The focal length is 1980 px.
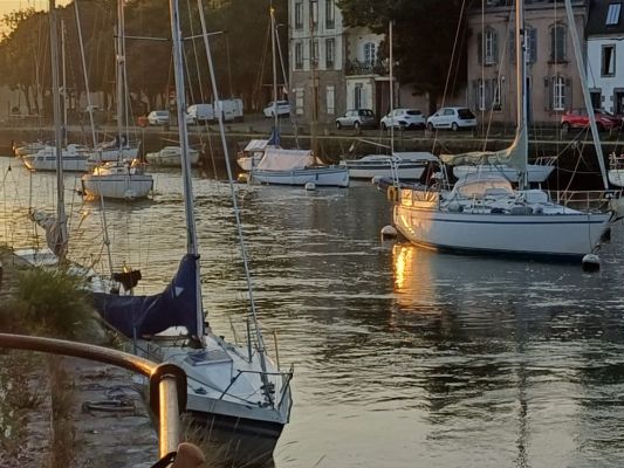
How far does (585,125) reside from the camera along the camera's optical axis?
230ft

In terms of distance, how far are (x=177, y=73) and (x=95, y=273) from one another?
9.23 feet

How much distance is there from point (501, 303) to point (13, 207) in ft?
78.4

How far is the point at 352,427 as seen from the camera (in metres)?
17.9

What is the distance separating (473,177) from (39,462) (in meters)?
31.0

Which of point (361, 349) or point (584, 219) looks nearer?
point (361, 349)

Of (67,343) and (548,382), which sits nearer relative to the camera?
(67,343)

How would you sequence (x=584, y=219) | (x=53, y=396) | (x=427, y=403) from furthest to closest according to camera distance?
(x=584, y=219) → (x=427, y=403) → (x=53, y=396)

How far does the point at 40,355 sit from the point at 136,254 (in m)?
22.2

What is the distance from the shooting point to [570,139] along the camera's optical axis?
221ft

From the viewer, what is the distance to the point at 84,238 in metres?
38.1

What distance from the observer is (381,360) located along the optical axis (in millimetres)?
22174

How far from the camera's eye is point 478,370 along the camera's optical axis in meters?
21.6

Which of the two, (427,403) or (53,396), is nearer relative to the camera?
(53,396)

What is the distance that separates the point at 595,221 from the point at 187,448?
3095 centimetres

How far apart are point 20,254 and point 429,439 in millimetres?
7439

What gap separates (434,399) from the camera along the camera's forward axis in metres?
19.6

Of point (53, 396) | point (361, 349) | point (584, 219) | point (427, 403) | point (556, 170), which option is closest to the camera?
point (53, 396)

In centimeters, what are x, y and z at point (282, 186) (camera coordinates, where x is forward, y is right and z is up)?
(6333, -92, 151)

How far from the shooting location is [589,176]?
2479 inches

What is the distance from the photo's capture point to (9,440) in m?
9.04

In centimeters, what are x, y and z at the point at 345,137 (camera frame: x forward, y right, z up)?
(7830, 135, 381)

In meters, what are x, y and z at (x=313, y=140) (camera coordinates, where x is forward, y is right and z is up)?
(68.18, 0.05, 3.19)
